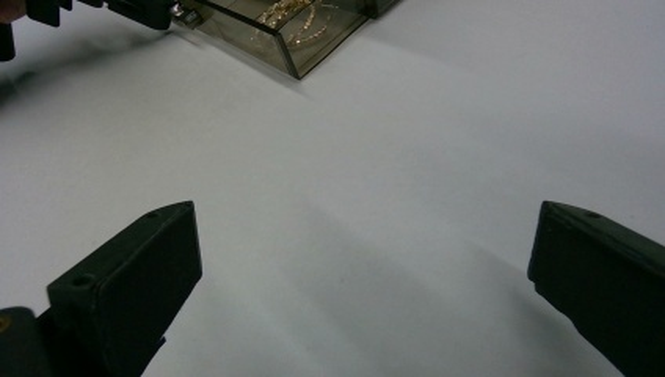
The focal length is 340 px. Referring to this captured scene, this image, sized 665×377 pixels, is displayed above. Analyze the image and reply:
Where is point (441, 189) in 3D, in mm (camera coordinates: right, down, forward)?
(43, 0, 134)

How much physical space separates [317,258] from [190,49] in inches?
7.56

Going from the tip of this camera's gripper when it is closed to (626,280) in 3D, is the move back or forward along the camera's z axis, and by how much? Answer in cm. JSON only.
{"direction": "back", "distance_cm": 4.9}

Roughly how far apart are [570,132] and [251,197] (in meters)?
0.135

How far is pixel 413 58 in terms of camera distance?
0.182 m

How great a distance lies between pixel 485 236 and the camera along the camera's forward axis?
120 mm

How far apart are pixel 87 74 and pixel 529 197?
0.301 metres

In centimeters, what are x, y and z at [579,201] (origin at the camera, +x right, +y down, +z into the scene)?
(8.7, 0.5, 11.9)

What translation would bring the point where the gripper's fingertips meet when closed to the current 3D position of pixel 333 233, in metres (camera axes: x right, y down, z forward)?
(-0.008, 0.011, 0.021)

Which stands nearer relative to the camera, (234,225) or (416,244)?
(416,244)

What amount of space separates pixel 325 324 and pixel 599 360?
3.12 inches

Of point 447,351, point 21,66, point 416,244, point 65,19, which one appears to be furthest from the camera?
point 65,19

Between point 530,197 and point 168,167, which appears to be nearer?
point 530,197

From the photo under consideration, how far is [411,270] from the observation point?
11.9 cm

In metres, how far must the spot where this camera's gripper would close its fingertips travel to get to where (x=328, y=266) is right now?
0.028

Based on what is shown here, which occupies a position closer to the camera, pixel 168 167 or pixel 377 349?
pixel 377 349

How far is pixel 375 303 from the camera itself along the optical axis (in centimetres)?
11.5

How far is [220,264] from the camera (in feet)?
0.449

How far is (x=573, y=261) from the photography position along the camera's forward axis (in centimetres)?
7.5

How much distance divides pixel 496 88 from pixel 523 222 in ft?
0.228

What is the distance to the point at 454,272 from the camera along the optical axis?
11.5 centimetres

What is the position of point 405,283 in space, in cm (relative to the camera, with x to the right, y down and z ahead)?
(2.5, 3.3, 11.7)

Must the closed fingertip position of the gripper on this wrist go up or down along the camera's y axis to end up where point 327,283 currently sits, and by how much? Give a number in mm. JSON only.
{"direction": "down", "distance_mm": 28}

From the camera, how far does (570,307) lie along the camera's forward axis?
0.076 metres

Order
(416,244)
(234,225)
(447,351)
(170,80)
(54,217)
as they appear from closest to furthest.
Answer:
(447,351)
(416,244)
(234,225)
(54,217)
(170,80)

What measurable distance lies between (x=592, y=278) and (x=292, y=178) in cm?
11.3

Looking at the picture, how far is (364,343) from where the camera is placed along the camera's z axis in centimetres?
10.9
